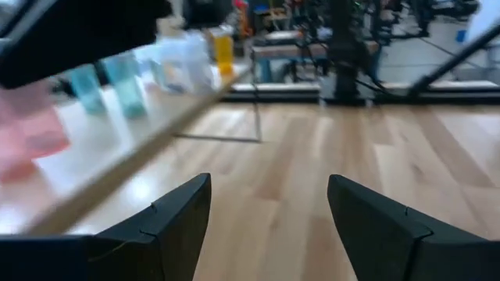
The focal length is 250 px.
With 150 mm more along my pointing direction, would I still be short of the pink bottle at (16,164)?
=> No.
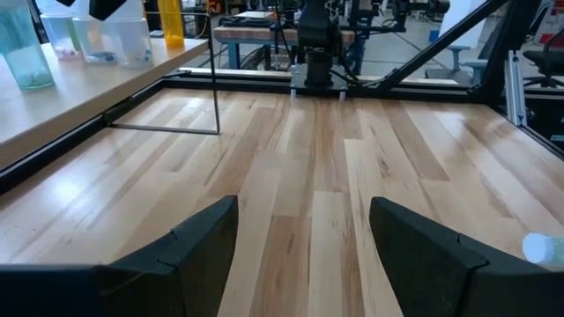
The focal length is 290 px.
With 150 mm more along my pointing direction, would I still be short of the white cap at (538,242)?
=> No.
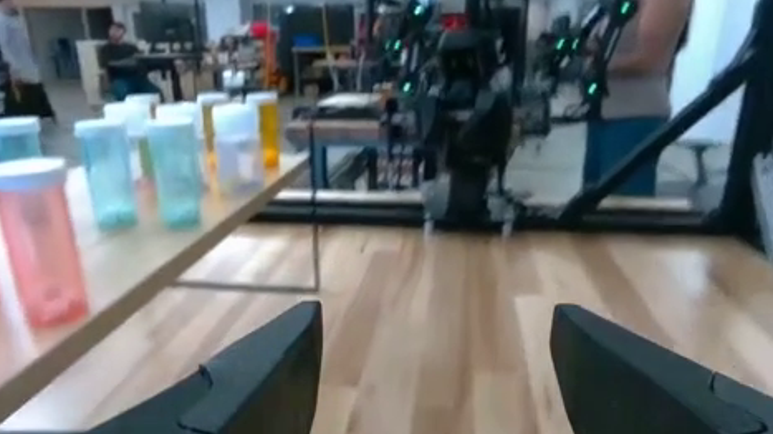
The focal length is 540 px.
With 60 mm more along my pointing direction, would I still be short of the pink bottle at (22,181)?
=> Yes.
